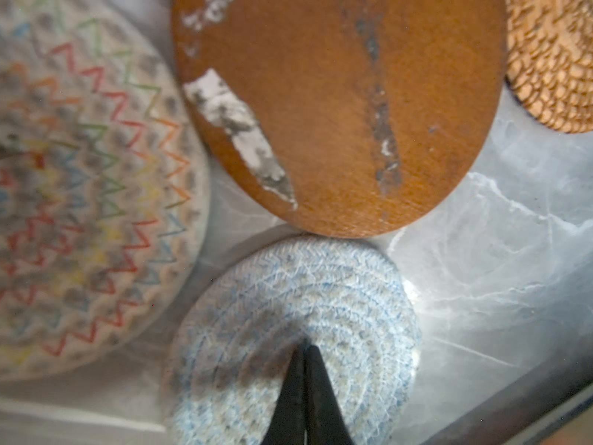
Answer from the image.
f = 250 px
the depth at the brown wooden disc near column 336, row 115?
76 millimeters.
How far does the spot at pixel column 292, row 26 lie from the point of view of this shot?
69 millimeters.
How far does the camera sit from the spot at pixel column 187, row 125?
74 millimeters.
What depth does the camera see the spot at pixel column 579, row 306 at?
139 millimeters.
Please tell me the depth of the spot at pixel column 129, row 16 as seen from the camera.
70 millimeters.
